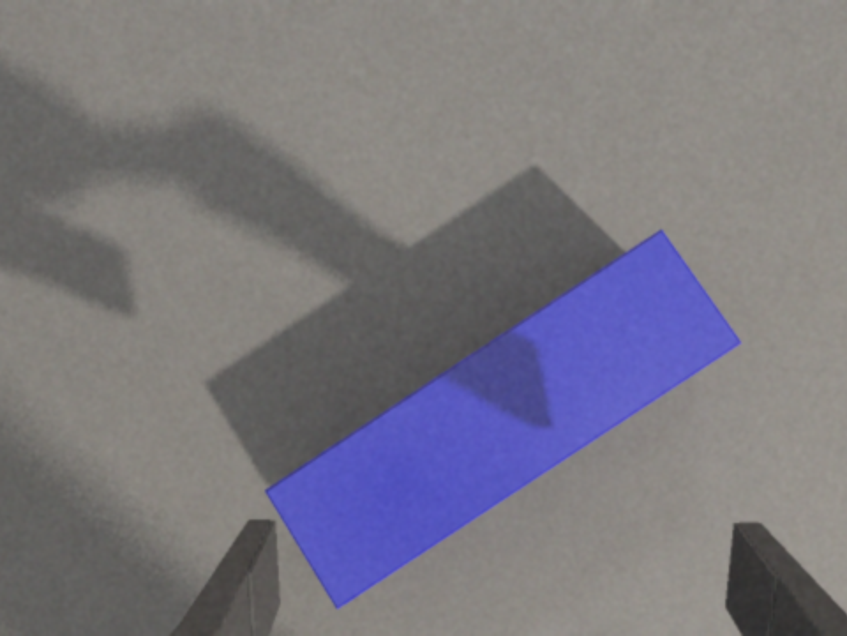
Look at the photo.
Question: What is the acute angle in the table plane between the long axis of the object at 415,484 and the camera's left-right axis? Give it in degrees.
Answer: 33

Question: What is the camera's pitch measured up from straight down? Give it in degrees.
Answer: 7

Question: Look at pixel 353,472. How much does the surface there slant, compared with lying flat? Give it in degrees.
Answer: 0

